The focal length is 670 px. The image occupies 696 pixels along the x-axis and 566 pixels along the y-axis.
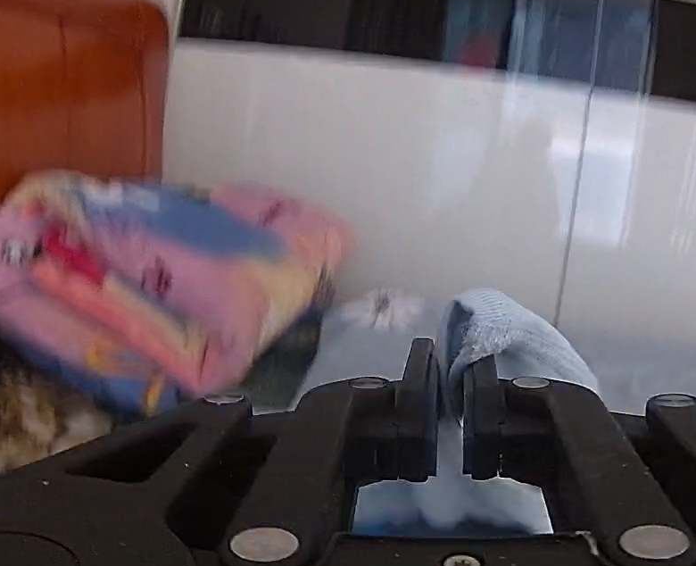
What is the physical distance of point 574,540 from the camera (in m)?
0.063

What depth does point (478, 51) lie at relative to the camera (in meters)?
1.502

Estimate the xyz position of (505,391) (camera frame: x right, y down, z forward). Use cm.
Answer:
(2.6, 1.8, 10.8)

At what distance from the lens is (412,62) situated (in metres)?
1.535

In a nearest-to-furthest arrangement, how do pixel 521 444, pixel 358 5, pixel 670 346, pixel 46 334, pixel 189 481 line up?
pixel 189 481, pixel 521 444, pixel 46 334, pixel 670 346, pixel 358 5

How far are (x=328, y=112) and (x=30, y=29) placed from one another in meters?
0.819

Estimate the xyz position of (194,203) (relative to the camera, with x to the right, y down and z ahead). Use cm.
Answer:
(-26.0, -12.6, 110.0)

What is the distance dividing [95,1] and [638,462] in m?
1.252

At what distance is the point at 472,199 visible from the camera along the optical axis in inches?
61.62

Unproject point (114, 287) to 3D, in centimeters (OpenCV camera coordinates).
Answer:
(-31.1, 1.2, 85.2)

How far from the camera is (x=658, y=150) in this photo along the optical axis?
1464 mm

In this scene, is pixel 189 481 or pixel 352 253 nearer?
pixel 189 481

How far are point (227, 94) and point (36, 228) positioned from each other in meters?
0.873

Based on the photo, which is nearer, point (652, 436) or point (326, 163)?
point (652, 436)

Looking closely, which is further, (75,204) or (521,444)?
(75,204)

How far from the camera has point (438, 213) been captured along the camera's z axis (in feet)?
5.199

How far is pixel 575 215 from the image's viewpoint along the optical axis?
1.530m

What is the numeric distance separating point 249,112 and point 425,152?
453 mm

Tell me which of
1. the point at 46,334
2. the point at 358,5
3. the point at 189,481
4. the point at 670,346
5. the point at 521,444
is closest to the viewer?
the point at 189,481

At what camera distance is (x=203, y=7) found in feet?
5.314

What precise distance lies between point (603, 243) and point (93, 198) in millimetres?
1171

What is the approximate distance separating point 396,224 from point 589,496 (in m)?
1.548

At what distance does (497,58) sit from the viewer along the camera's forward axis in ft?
4.910
